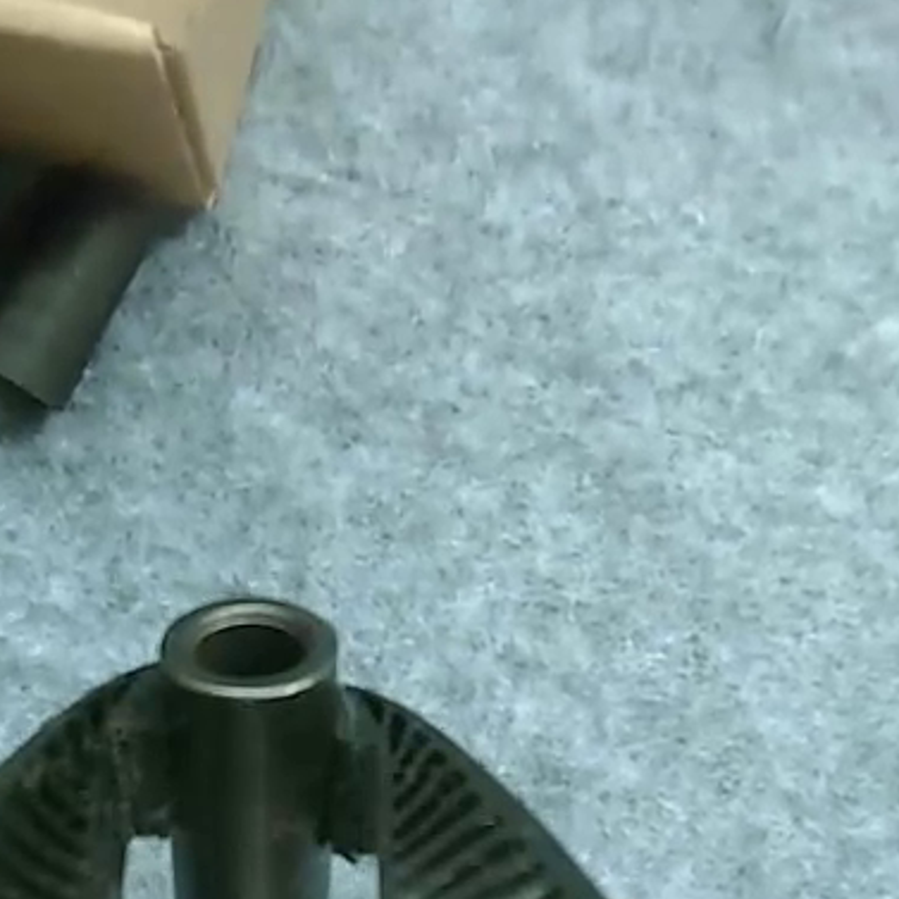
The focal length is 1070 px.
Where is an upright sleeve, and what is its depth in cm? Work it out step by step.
Position in the image: (246, 823)
Opposite edges: (164, 778), (345, 768)
Apparent size = √((345 - 164)² + (778 - 768)²) = 181 px
Actual size ≈ 1.9 cm
Depth = focal length × actual size / apparent size = 1070 × 1.9 / 181 = 11.2 cm
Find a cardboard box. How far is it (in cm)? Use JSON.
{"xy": [5, 36], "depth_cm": 13.6}
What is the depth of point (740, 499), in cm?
17.9
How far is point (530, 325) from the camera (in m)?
0.182
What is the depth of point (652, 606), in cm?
17.8
